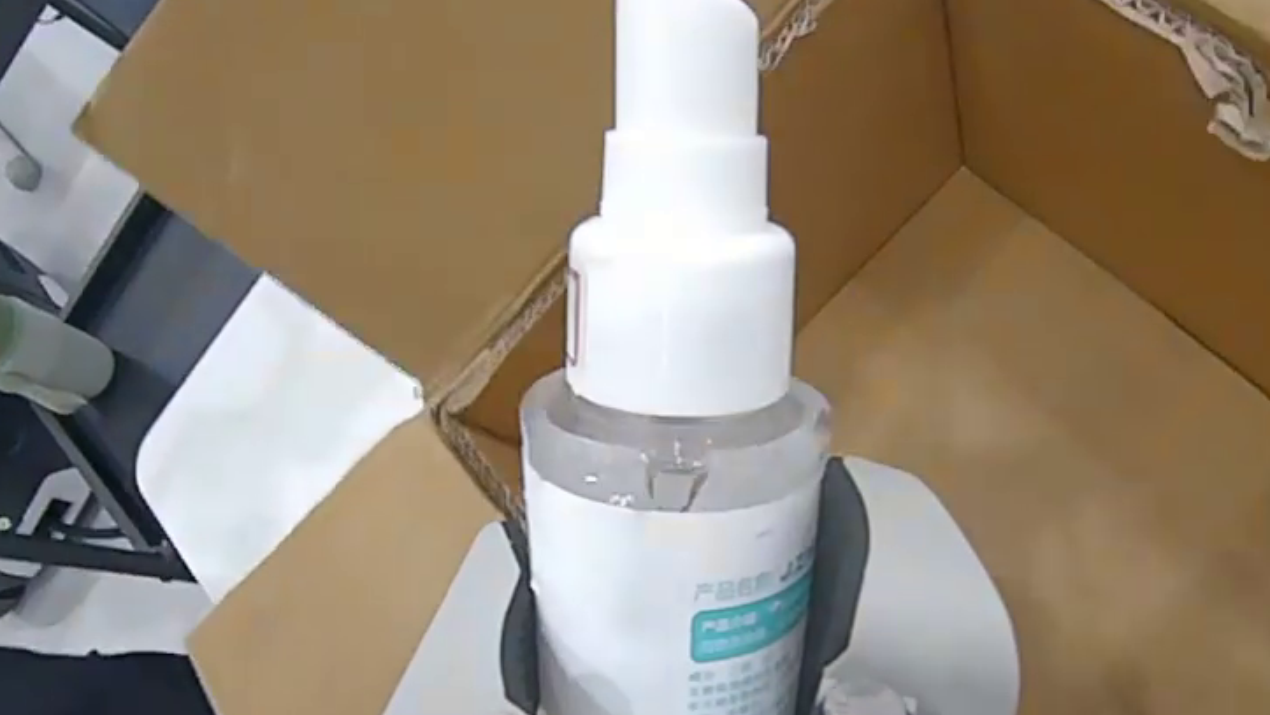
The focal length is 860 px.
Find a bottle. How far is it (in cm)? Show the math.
Pixel: (678, 450)
Opposite edges: (524, 477), (821, 477)
Size in the image = 821 - 524 = 297 px
Real size: about 3.6 cm
Distance from the camera = focal length * real size / size in the image = 860 * 3.6 / 297 = 10.4 cm
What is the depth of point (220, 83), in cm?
20.1
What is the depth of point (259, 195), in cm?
22.1
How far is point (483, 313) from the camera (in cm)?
27.9
